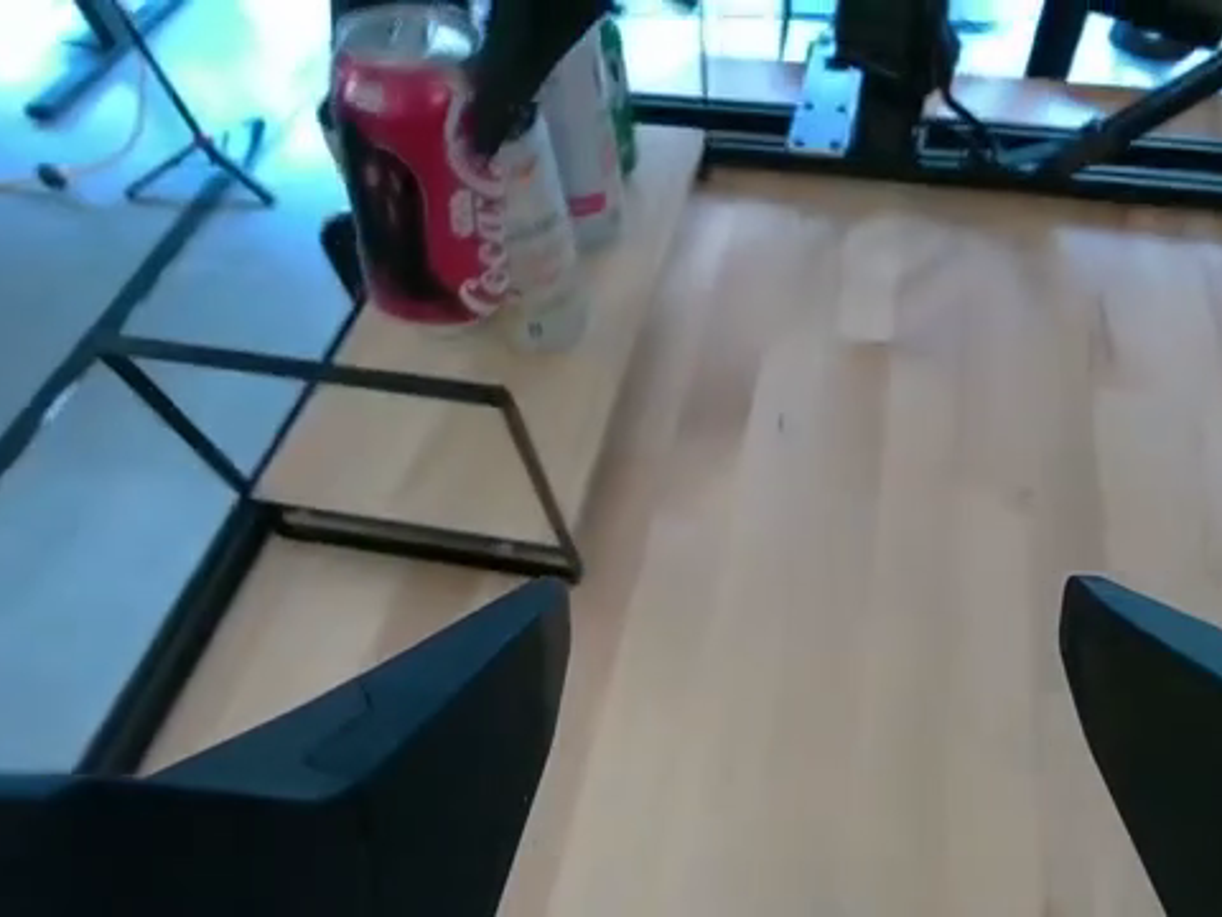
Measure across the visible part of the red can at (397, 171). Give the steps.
Actual size ≈ 5.5 cm
Edges: (347, 180), (477, 158)
Size in the image = √((477 - 347)² + (180 - 158)²) = 132 px
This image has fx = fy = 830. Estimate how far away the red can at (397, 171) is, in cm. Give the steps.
Distance = focal length × actual size / size in the image = 830 × 5.5 / 132 = 34.6 cm
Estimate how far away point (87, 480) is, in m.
1.583
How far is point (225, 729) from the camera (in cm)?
45.4
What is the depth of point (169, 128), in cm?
231.9
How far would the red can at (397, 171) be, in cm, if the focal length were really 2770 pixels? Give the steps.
Distance = focal length × actual size / size in the image = 2770 × 5.5 / 132 = 115.4 cm
